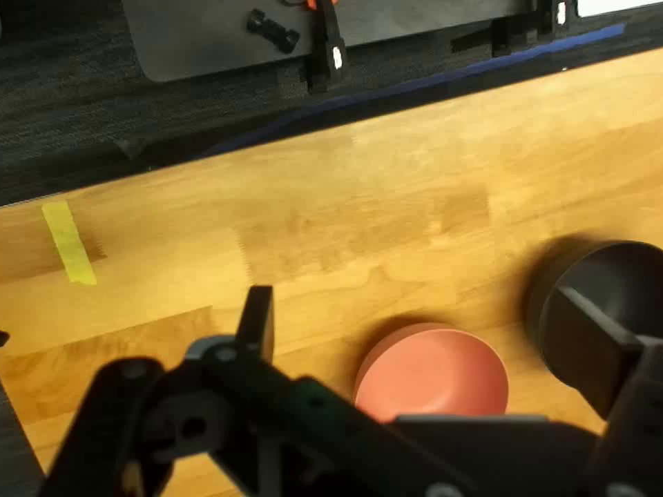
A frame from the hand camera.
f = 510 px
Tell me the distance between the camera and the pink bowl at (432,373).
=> Around 23.7 inches
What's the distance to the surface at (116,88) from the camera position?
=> Around 47.9 inches
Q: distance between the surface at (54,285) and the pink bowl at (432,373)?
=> Around 16.8 inches
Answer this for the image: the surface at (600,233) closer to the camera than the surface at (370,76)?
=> Yes
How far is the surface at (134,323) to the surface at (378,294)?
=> Around 10.4 inches
